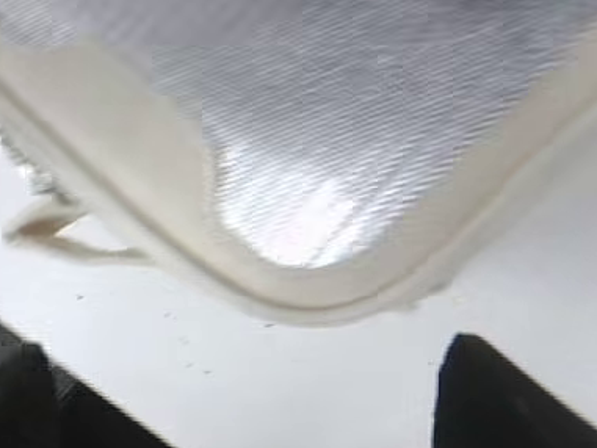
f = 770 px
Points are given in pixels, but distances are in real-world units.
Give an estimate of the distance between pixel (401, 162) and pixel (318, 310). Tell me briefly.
roughly 1.5 inches
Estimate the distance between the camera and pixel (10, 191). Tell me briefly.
I'd say 14.0 inches.
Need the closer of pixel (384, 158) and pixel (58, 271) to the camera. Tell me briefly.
Pixel (384, 158) sits closer.
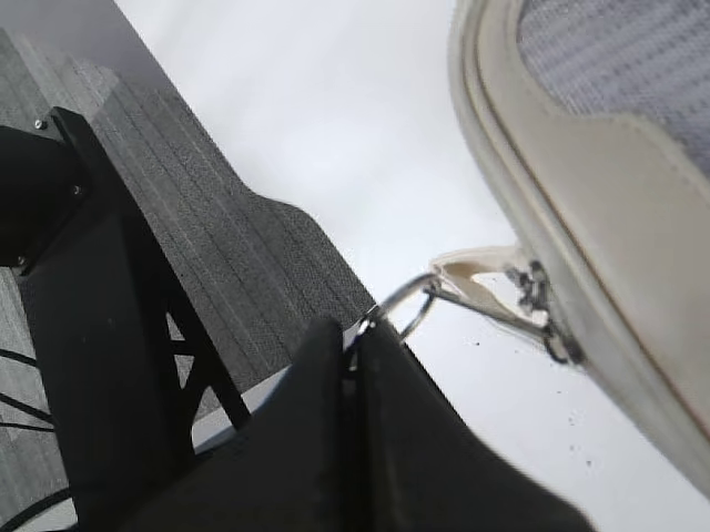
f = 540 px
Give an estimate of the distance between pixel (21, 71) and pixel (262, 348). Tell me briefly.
roughly 67.1 inches
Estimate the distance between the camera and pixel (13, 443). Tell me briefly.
I'd say 80.9 inches.
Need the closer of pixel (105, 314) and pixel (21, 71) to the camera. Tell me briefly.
Pixel (105, 314) sits closer.
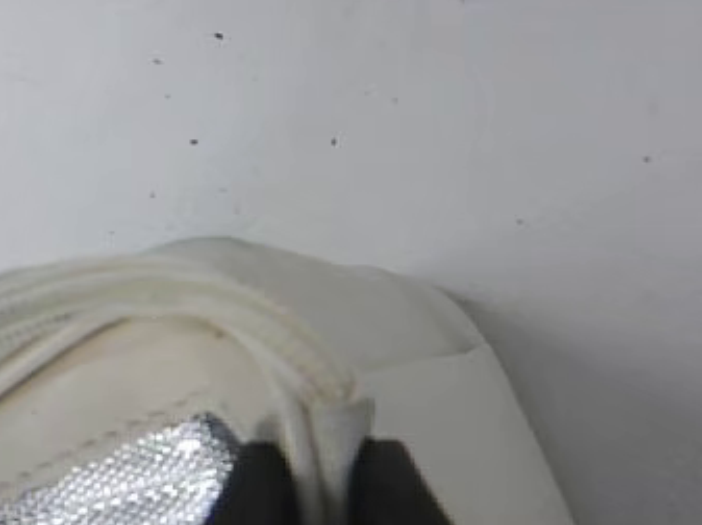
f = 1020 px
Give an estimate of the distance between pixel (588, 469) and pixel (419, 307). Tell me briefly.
roughly 2.1 inches
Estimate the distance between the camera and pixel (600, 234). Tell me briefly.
I'd say 9.4 inches.
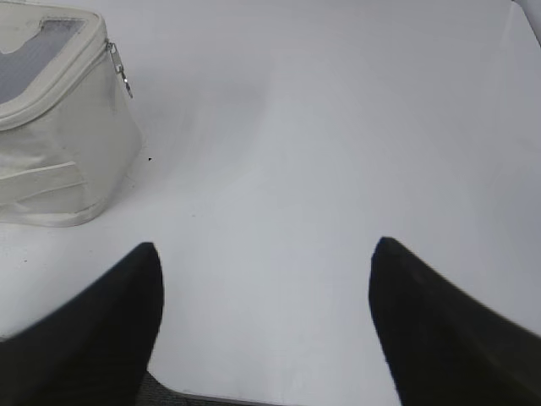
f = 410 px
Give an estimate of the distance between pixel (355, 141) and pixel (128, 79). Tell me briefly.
roughly 11.9 inches
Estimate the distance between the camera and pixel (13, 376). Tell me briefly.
I'd say 2.4 inches.
